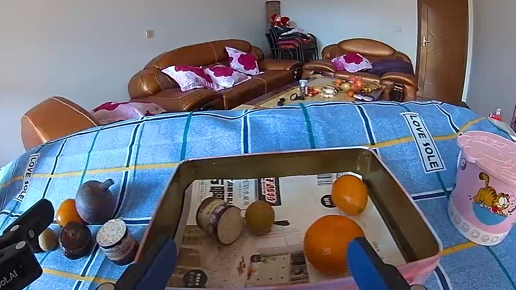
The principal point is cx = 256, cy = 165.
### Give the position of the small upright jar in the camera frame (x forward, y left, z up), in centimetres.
[17.4, 12.0, -5.8]

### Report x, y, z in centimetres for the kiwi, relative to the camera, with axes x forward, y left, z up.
[20.2, 0.0, -3.7]

